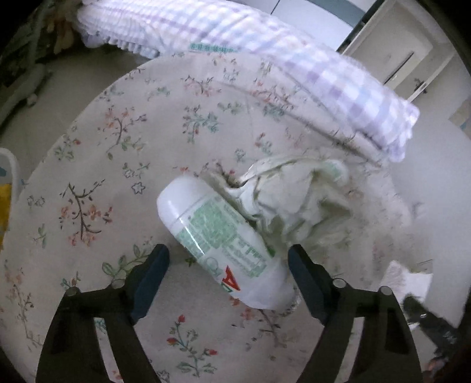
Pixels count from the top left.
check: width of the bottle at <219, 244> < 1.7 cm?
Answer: no
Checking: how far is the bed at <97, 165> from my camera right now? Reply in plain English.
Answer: The bed at <97, 165> sits about 10.7 cm away.
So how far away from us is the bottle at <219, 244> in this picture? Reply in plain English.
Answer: Looks like 9.0 cm.
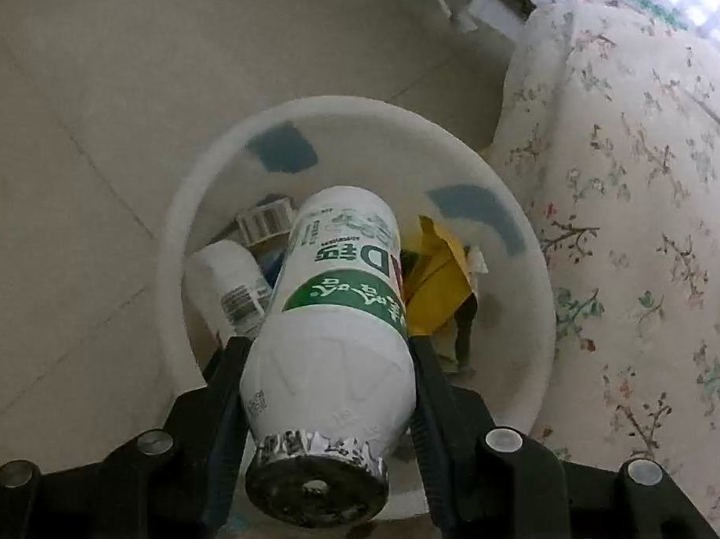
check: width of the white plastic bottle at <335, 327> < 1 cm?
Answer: no
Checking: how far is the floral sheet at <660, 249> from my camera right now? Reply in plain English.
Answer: The floral sheet at <660, 249> sits about 22.1 cm away.
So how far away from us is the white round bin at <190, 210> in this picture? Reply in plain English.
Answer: Looks like 15.5 cm.
